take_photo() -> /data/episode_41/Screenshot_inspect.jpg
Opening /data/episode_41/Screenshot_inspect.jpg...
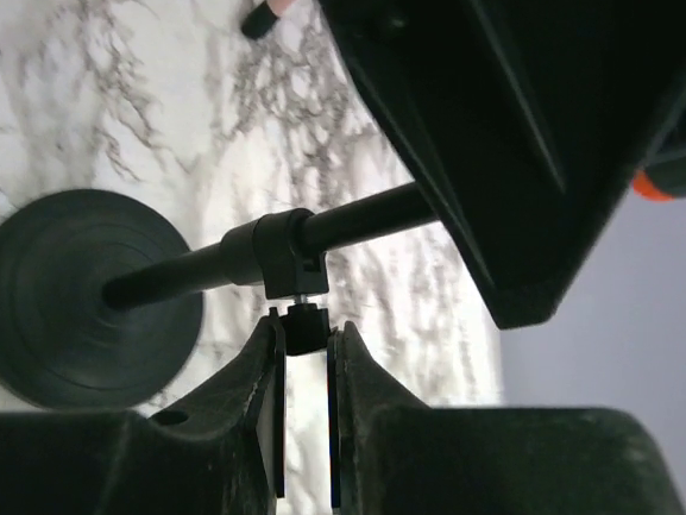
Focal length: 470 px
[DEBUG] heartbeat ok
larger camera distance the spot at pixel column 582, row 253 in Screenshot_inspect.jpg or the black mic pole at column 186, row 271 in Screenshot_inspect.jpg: the black mic pole at column 186, row 271 in Screenshot_inspect.jpg
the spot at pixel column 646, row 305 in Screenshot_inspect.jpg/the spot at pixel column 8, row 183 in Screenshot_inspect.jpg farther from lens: the spot at pixel column 646, row 305 in Screenshot_inspect.jpg
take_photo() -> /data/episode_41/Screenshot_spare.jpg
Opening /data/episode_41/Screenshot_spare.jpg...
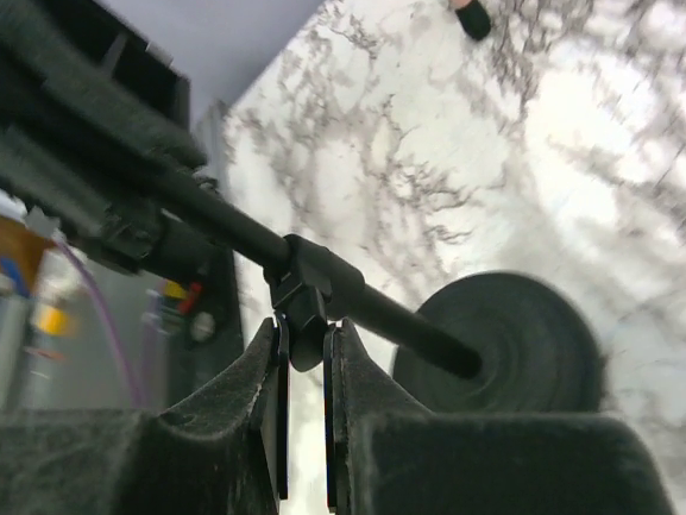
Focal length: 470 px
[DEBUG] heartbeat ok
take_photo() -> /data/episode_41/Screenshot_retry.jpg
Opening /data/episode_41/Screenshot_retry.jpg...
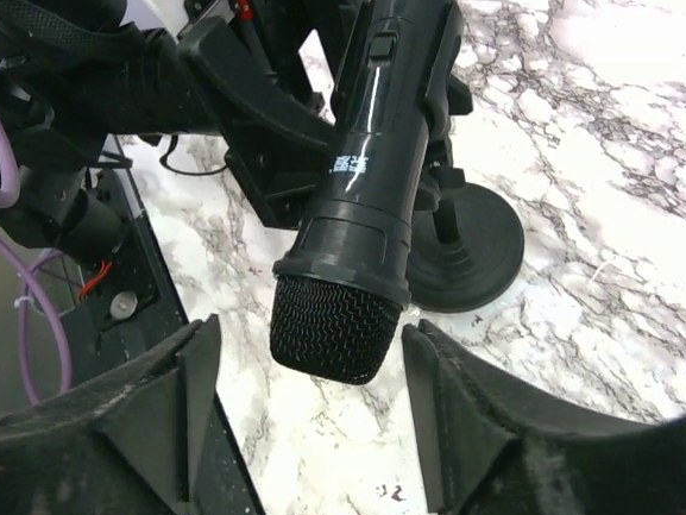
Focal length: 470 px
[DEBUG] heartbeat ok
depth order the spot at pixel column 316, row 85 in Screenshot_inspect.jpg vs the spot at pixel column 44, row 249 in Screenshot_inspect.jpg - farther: the spot at pixel column 316, row 85 in Screenshot_inspect.jpg
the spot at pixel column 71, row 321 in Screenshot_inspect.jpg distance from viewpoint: 210mm
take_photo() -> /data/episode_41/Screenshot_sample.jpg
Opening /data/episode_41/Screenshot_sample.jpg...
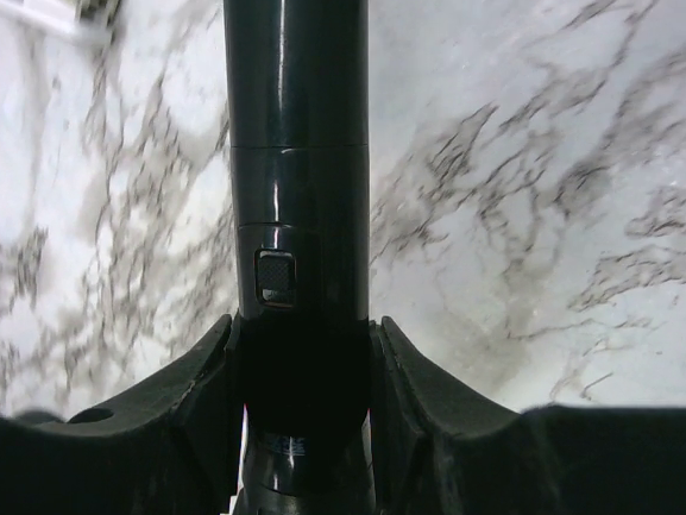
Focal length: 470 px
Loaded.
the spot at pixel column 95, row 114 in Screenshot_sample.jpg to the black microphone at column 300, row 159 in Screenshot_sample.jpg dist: 237mm
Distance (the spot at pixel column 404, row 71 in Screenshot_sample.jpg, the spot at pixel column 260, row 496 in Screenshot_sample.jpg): 185mm
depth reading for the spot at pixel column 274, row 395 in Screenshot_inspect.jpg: 95mm
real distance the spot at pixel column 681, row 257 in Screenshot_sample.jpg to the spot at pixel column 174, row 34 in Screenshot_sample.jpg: 272mm
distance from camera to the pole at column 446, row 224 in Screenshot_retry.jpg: 345mm
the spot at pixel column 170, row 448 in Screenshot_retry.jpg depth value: 101mm
